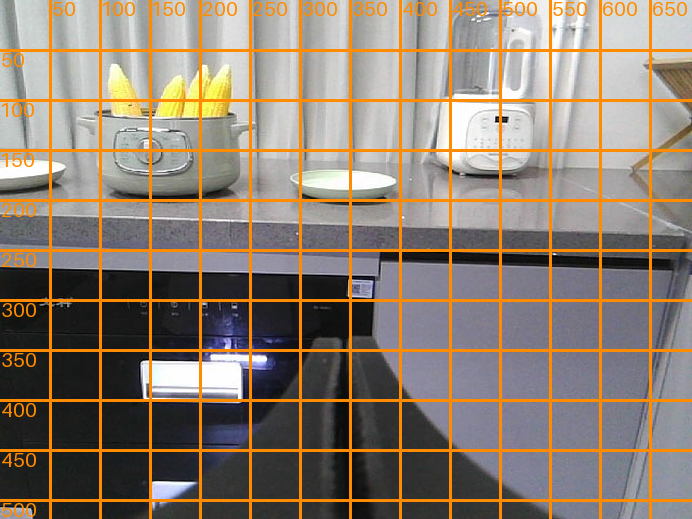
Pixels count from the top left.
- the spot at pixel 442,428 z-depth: 924mm
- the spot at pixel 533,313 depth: 859mm
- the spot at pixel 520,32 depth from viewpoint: 1167mm
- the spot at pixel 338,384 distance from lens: 95mm
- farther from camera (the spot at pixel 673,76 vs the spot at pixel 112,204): the spot at pixel 673,76
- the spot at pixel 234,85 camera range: 1341mm
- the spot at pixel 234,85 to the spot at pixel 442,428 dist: 942mm
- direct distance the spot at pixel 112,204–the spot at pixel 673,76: 1236mm
